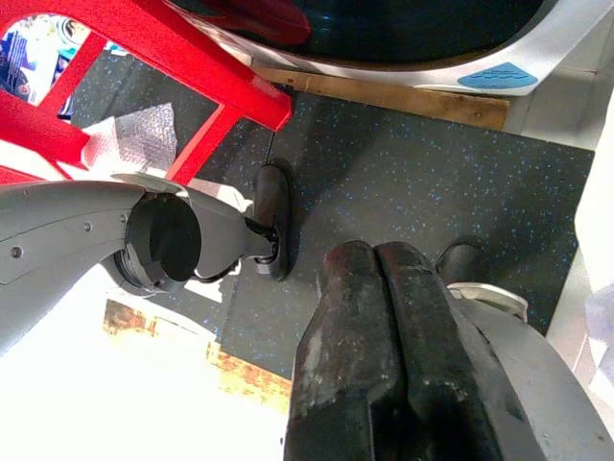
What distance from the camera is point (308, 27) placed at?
59.4 centimetres

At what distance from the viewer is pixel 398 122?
620 millimetres

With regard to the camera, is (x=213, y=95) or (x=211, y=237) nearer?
(x=211, y=237)

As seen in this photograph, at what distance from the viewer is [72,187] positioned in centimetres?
25.5

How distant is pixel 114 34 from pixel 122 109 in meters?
0.450

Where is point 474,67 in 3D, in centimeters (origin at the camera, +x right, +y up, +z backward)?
(22.1, 20.8, -51.3)

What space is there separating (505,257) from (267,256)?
368 millimetres

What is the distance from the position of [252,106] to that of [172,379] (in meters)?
0.611

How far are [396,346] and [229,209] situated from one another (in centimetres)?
40.3

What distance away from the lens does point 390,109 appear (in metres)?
0.625

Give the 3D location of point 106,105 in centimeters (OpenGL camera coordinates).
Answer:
(-42.8, 25.0, -81.0)

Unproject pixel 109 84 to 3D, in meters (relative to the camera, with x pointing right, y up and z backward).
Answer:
(-0.417, 0.293, -0.804)

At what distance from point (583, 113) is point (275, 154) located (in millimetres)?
536

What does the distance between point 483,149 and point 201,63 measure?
16.49 inches

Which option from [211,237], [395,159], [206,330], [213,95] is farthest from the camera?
[206,330]

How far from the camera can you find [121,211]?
28.4cm

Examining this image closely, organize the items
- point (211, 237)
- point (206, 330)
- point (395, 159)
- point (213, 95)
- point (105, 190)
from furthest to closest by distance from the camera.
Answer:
point (206, 330)
point (395, 159)
point (213, 95)
point (211, 237)
point (105, 190)

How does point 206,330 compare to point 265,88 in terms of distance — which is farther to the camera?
point 206,330

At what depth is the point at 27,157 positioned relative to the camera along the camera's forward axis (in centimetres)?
68.3

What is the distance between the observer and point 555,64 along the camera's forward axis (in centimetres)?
49.1

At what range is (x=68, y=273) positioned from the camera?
0.779ft

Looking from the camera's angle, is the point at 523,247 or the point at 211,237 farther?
the point at 523,247

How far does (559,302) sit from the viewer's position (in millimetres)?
562
